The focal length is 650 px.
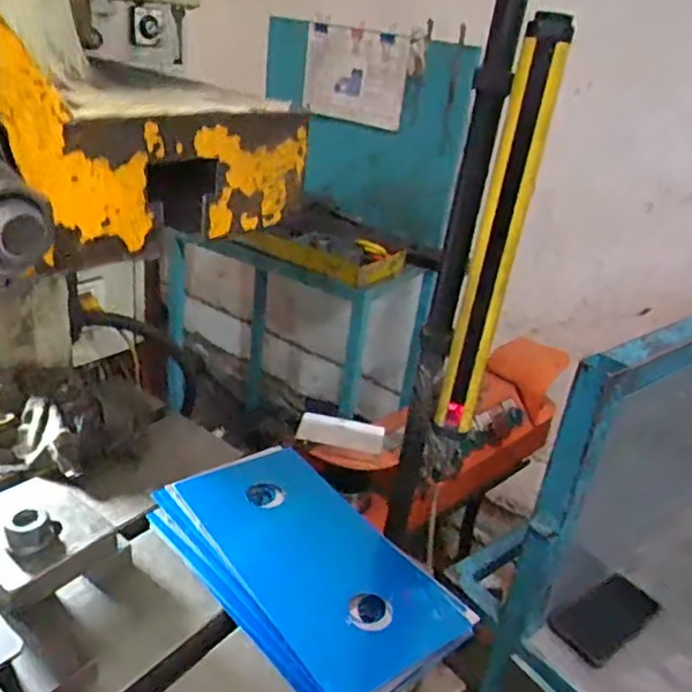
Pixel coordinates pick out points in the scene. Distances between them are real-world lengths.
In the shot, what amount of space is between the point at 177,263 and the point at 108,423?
999 millimetres

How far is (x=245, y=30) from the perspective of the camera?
181.6cm

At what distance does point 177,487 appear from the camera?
0.67 meters

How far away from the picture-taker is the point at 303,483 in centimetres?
68.9

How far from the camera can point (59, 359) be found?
82.6 cm

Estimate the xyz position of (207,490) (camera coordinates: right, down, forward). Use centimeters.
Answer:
(-14.5, 15.1, 67.3)

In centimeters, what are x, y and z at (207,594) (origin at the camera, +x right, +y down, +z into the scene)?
(-12.5, 22.4, 58.2)

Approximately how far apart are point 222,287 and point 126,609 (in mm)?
1916

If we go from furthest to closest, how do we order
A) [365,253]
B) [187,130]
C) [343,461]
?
[365,253], [343,461], [187,130]

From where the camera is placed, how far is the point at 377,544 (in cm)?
62.9

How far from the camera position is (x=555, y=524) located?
75.7 centimetres

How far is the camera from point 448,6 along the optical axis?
1393 mm

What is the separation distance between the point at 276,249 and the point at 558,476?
39.39 inches

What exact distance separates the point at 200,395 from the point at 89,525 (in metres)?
2.10

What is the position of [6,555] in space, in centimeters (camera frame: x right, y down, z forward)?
(-28.5, 17.6, 54.1)

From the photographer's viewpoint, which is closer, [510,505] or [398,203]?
[398,203]

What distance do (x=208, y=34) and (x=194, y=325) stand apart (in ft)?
3.55

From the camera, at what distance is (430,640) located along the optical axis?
54.7 centimetres

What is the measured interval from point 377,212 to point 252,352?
933 millimetres

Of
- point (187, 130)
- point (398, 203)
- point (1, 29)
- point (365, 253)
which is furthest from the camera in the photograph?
point (398, 203)

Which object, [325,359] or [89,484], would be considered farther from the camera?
[325,359]

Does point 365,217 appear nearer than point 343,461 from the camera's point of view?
No

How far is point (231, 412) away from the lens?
8.479 feet
